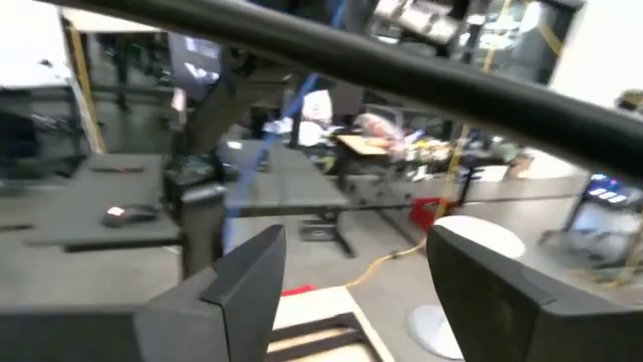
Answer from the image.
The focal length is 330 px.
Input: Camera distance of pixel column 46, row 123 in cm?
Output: The camera sees pixel column 46, row 123 at a depth of 276 cm.
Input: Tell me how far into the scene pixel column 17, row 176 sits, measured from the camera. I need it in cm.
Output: From the viewpoint of this photo, pixel column 17, row 176 is 260 cm away.
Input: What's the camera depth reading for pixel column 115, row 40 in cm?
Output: From the viewpoint of this photo, pixel column 115, row 40 is 287 cm away.
